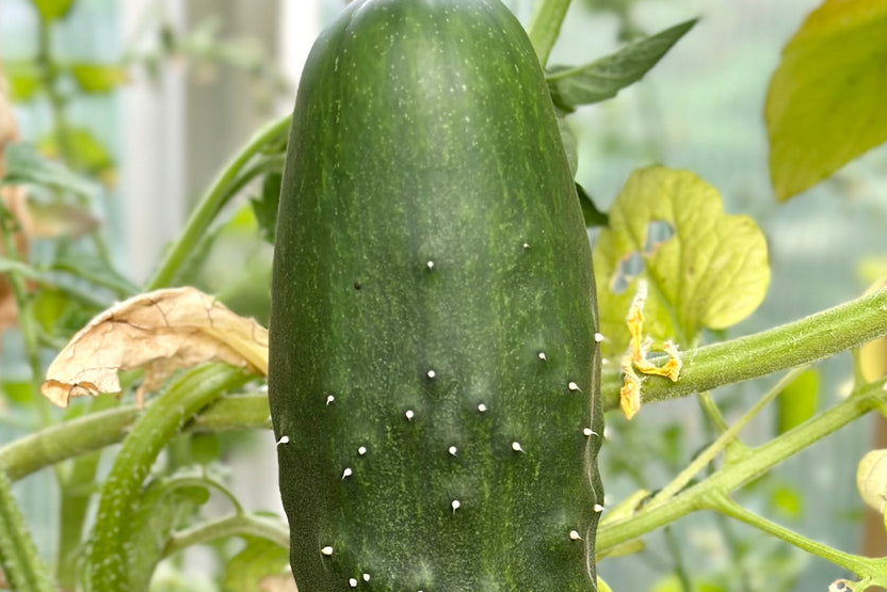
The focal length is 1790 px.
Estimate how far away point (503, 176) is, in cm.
29.8
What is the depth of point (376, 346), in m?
0.297
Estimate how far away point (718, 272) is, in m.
0.365
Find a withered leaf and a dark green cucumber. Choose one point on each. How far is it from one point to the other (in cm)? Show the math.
Withered leaf: at (152, 342), depth ≈ 33.0 cm
Dark green cucumber: at (452, 510), depth ≈ 30.2 cm
Difference across the image ≈ 6.3 cm
Depth difference = 33.0 - 30.2 = 2.8 cm
Straight-line distance = √(difference across the image² + depth difference²) = √(6.3² + 2.8²) = 6.9 cm
